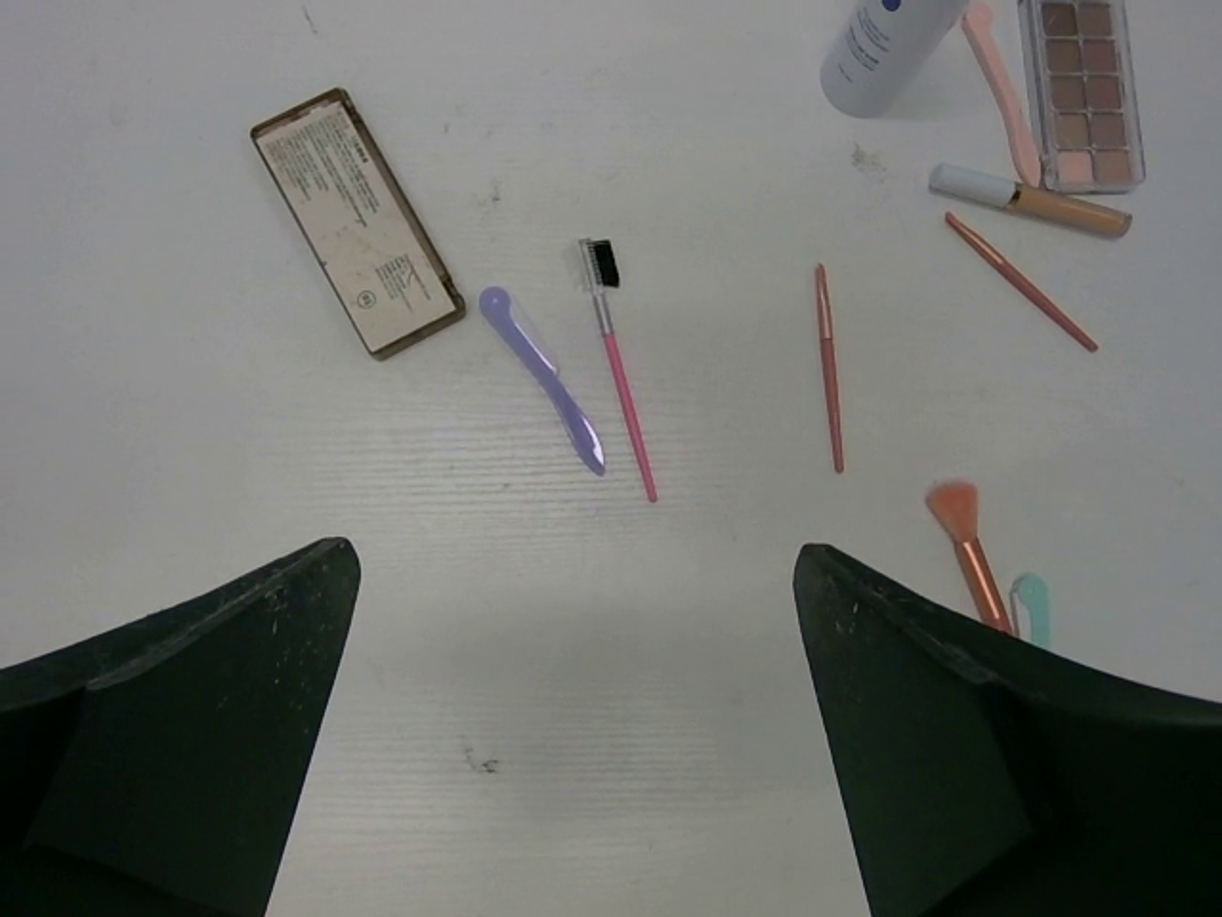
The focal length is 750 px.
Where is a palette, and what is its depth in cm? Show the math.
Location: (1075, 39)
Edges: (1032, 101), (1133, 88)
Span in the image = √((1133 - 1032)² + (101 - 88)²) = 102 px
Actual span ≈ 5.7 cm
Depth = focal length × actual span / span in the image = 750 × 5.7 / 102 = 41.9 cm
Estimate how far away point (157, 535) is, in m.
0.345
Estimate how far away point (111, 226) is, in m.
0.359
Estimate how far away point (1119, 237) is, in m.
0.389
